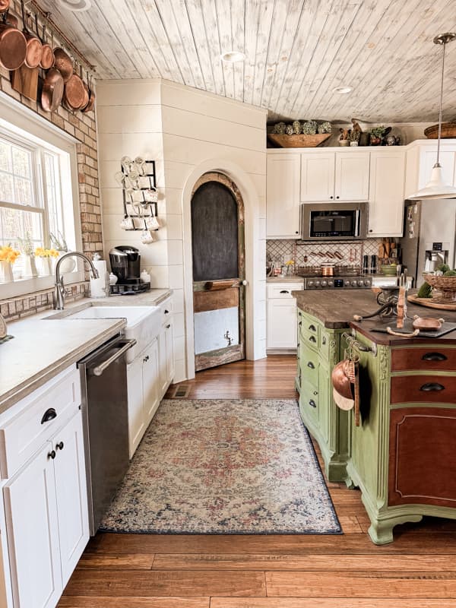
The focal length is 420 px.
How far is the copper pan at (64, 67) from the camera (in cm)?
290.0
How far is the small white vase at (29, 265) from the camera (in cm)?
275.2
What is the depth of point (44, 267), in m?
2.938
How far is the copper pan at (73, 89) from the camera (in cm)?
310.7
